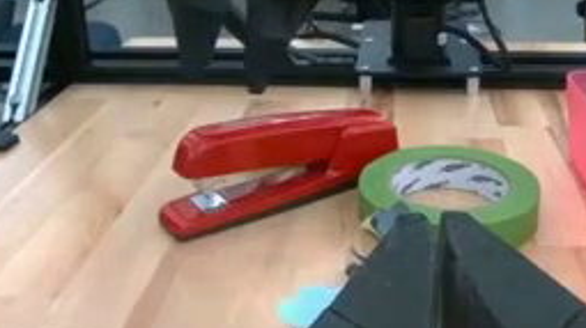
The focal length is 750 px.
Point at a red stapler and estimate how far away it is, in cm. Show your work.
Location: (318, 147)
Opposite edges: (260, 118), (288, 208)
Size in pixels = √((288 - 260)² + (208 - 118)²) = 94 px
Actual size ≈ 6.4 cm
Depth = focal length × actual size / size in pixels = 750 × 6.4 / 94 = 51.1 cm
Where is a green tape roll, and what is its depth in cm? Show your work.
Location: (426, 168)
Opposite edges: (362, 172), (536, 204)
Size in pixels = √((536 - 362)² + (204 - 172)²) = 177 px
Actual size ≈ 11.8 cm
Depth = focal length × actual size / size in pixels = 750 × 11.8 / 177 = 50.0 cm
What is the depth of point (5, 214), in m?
0.507
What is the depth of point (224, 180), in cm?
50.8
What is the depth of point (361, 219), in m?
0.498
